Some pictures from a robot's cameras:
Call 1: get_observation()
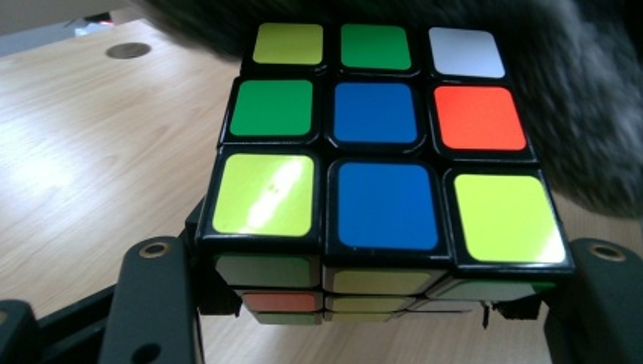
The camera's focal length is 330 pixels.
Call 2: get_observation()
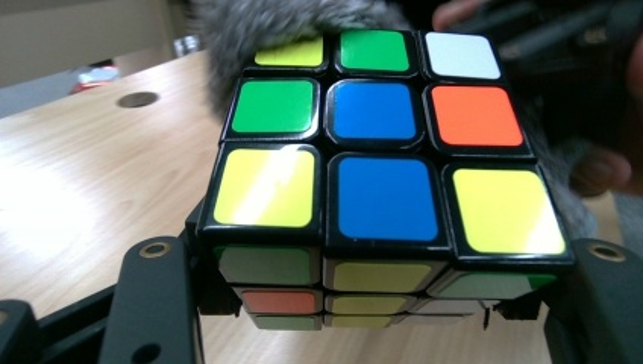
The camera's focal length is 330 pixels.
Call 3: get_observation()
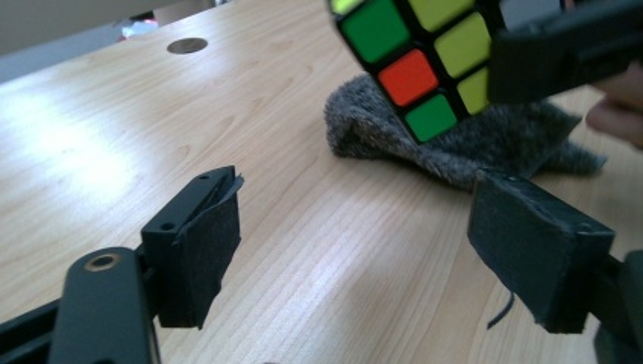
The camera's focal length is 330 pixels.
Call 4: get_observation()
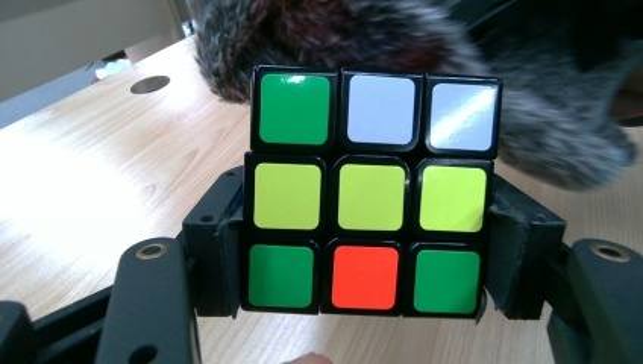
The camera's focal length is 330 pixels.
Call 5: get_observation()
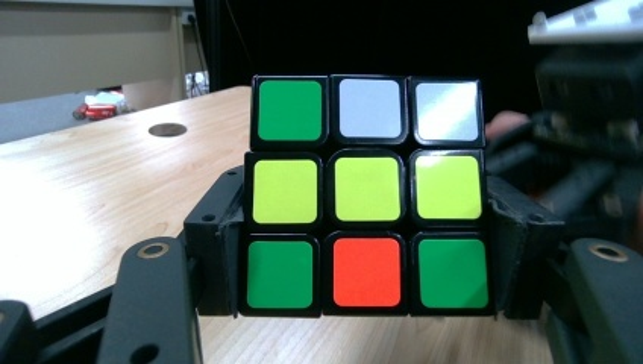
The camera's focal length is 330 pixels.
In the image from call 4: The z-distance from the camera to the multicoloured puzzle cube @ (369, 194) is three inches.
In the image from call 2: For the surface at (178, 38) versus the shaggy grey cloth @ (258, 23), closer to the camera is the shaggy grey cloth @ (258, 23).
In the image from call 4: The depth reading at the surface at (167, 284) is two inches.
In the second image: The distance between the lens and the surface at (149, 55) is sixty-seven inches.
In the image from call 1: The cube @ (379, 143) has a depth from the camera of three inches.
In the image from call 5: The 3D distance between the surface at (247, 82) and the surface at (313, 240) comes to fifty-eight inches.
